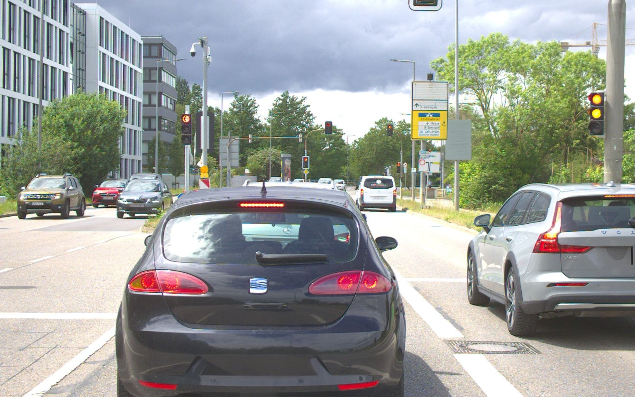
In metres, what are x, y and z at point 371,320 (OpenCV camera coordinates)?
(0.32, 0.71, 6.38)

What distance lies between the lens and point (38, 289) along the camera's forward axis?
15366 millimetres

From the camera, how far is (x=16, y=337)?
10771 mm

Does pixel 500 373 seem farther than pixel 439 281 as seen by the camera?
No

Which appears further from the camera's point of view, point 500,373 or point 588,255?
point 588,255

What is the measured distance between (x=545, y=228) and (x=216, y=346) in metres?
5.24

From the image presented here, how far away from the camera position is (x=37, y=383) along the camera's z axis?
8.39m

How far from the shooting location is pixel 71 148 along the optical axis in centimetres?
5461

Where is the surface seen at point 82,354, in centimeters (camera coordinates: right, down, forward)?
(-201, 137, 978)

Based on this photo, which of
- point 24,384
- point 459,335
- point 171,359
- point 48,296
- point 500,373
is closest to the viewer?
point 171,359

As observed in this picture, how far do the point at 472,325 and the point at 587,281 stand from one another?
2.14m

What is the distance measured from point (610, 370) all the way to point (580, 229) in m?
1.47

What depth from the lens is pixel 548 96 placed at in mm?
79679

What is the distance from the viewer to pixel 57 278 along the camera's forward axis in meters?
17.1

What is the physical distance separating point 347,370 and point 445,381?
8.38 ft

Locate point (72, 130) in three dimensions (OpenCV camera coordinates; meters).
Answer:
(-12.81, -3.34, 59.80)

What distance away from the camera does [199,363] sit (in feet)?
20.5

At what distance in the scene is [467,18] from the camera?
152 ft

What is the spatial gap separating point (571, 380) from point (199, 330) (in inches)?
143

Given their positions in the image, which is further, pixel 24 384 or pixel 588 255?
pixel 588 255

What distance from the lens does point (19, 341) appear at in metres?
10.6

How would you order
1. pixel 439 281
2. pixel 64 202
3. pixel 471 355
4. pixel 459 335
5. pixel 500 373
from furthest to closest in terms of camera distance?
pixel 64 202
pixel 439 281
pixel 459 335
pixel 471 355
pixel 500 373

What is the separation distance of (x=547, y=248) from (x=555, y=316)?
0.61 meters
